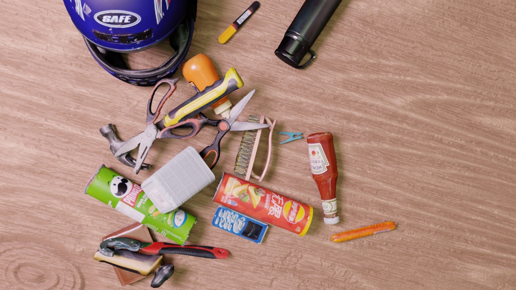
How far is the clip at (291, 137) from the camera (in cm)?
83.5
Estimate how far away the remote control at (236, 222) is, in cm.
83.4
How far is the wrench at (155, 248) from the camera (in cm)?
79.7
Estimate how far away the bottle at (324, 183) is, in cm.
82.5
